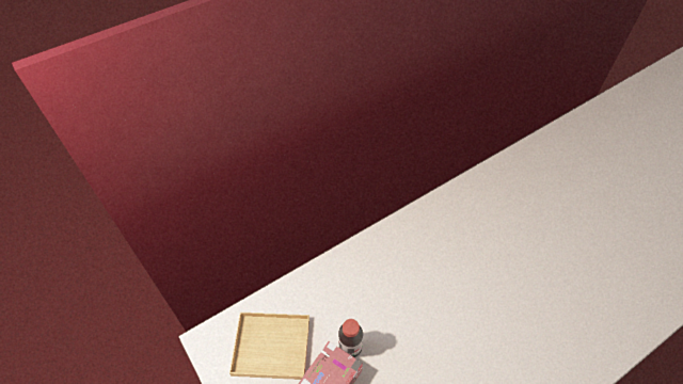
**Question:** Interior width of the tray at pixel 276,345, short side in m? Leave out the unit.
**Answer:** 0.117

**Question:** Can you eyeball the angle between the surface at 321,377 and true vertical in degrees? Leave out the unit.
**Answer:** 90

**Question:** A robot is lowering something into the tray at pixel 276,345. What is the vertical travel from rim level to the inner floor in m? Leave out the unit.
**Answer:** 0.016

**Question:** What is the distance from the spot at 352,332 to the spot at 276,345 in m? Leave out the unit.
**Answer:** 0.178

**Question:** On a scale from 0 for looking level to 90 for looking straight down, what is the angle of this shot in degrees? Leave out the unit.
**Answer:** 54

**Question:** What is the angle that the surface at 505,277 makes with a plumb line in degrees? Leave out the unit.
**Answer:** 90

